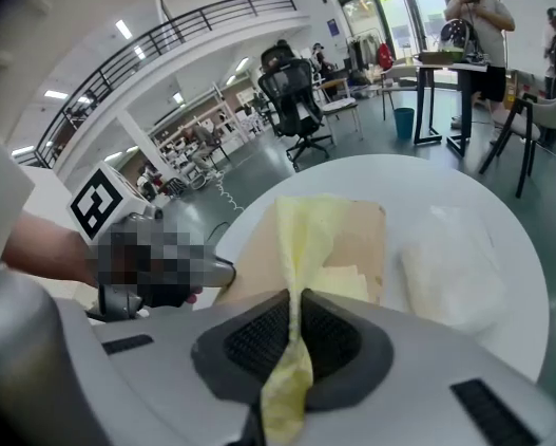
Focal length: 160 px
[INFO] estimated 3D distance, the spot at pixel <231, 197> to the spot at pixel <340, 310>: 2.1 m
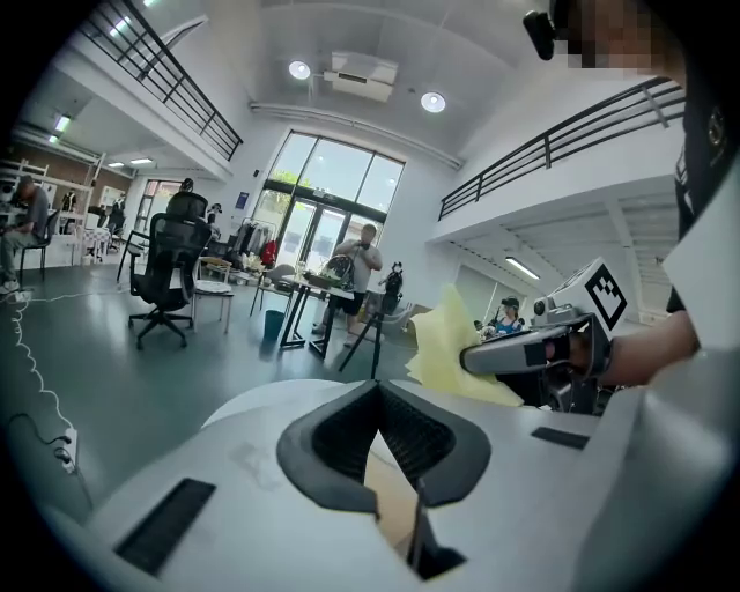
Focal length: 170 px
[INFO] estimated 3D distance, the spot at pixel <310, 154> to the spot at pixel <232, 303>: 4.4 m
